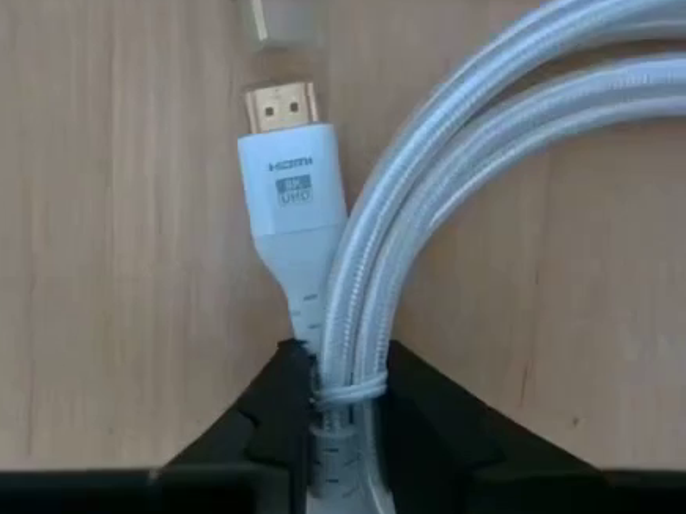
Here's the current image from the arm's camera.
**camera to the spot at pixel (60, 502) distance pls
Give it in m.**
0.034m

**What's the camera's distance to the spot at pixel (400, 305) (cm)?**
11.0cm

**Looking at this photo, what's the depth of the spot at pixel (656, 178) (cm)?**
10.6cm

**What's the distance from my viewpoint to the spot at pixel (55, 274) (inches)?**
4.2in

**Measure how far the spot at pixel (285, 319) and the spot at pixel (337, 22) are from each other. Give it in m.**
0.062m

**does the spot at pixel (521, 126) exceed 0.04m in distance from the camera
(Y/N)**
Y

